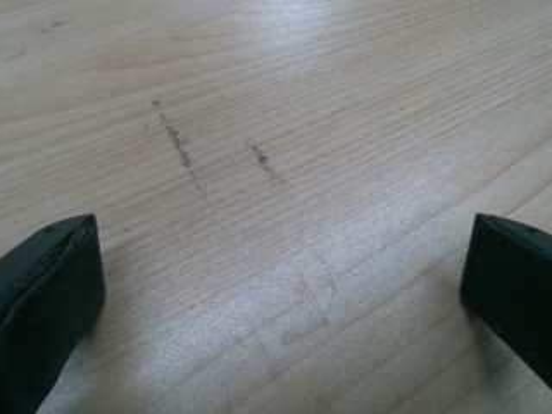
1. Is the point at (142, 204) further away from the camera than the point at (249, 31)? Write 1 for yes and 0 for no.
0
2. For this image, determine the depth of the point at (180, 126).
11.9 centimetres.
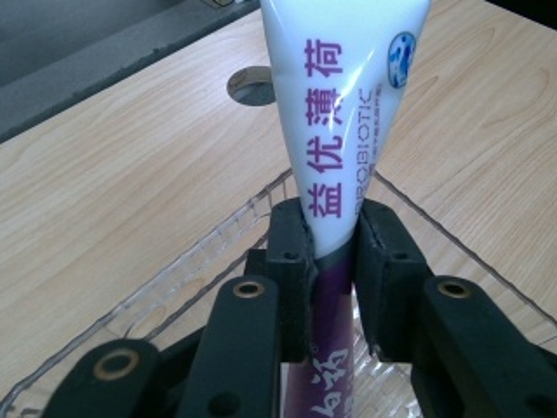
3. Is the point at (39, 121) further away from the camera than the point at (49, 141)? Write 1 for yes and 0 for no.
1
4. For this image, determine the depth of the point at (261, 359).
5.5 centimetres.
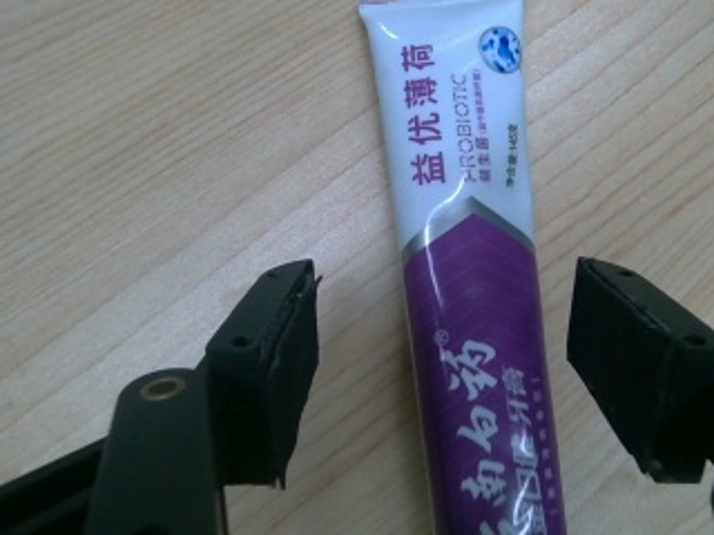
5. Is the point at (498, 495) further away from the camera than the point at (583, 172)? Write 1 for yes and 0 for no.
0
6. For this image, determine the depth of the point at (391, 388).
13.0 centimetres.
